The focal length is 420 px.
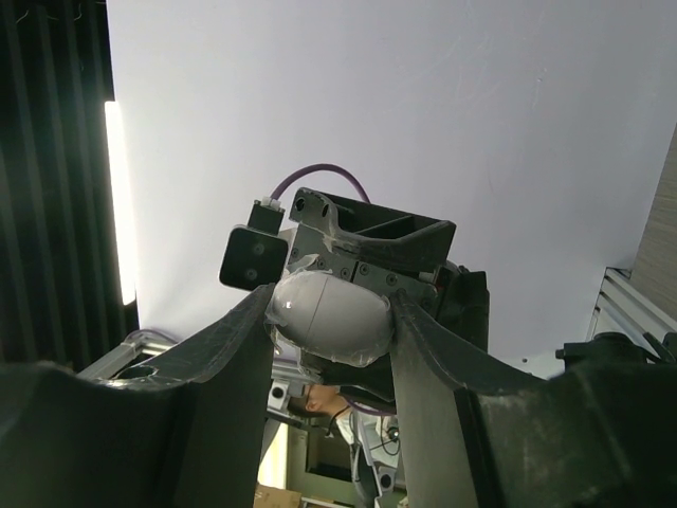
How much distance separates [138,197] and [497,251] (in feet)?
2.288

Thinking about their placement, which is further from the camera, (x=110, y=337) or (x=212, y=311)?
(x=110, y=337)

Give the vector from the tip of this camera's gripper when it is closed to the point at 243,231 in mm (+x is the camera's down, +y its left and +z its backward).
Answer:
(-33, 62, -131)

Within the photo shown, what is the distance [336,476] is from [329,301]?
4.814 m

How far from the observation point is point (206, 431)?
0.070 m

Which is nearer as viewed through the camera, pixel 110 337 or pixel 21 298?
pixel 21 298

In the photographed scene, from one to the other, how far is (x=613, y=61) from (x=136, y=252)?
3.005 ft

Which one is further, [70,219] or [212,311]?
[70,219]

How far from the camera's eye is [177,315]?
2.933ft

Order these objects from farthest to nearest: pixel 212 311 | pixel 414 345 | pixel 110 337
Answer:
1. pixel 110 337
2. pixel 212 311
3. pixel 414 345

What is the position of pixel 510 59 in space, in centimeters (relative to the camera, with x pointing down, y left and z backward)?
(-30.0, -26.4, -63.7)

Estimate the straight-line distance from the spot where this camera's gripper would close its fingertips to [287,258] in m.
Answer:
0.143

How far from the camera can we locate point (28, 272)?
5.918ft

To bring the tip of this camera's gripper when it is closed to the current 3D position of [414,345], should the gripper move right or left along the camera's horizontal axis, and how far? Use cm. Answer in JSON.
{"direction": "right", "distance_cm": 2.1}

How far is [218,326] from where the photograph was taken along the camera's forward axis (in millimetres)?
104

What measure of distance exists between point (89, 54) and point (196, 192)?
5.853 ft

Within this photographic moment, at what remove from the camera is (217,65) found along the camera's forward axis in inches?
28.38

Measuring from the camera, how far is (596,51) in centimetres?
61.2

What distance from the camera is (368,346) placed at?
0.422 ft

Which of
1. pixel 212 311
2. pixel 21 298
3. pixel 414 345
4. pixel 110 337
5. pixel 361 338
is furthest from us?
pixel 110 337

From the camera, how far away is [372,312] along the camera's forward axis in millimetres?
129

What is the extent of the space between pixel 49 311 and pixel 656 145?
2226 millimetres

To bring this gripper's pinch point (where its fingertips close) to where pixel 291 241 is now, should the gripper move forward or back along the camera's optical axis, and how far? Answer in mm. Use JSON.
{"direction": "forward", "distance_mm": 138}

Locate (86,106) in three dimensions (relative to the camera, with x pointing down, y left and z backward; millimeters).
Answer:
(-734, 1266, -2044)

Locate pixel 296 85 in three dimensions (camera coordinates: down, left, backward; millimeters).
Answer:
(-288, 74, -707)

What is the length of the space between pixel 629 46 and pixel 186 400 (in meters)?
0.775

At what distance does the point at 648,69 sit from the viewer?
60.5 centimetres
